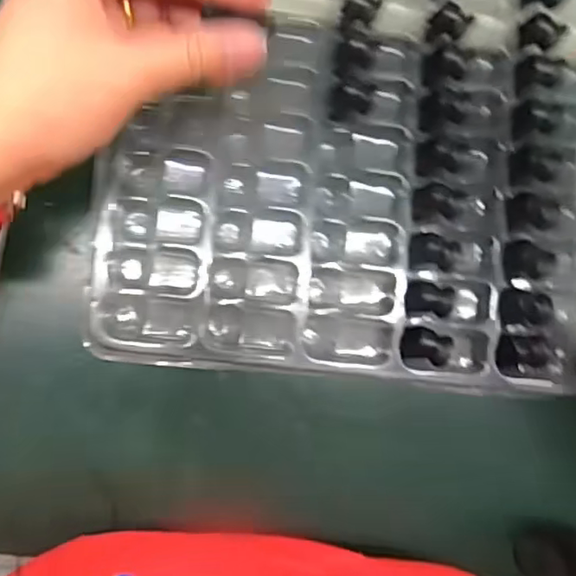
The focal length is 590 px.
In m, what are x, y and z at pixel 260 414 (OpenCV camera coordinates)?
(-0.017, 0.067, 0.318)

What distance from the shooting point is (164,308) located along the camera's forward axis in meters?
0.289

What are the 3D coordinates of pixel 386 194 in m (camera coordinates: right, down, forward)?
(0.048, -0.049, 0.308)

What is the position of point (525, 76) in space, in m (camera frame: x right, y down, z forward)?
(0.121, -0.111, 0.320)

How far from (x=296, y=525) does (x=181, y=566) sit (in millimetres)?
80

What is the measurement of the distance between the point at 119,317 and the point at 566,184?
0.261 meters

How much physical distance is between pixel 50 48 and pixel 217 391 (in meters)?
0.187

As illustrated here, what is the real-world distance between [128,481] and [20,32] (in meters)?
0.221

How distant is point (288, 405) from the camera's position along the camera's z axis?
0.322 m

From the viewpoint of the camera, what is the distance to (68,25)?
0.199 metres

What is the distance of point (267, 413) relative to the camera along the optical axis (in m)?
0.319

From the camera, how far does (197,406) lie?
0.311 m

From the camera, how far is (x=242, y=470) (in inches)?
12.29

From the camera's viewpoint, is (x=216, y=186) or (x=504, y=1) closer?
(x=216, y=186)

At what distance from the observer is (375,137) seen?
0.312m

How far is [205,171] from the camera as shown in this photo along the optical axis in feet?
0.946

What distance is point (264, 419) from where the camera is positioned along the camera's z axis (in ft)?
1.043

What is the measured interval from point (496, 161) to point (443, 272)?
0.064m

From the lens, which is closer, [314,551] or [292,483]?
[314,551]

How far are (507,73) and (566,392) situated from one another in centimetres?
16.5
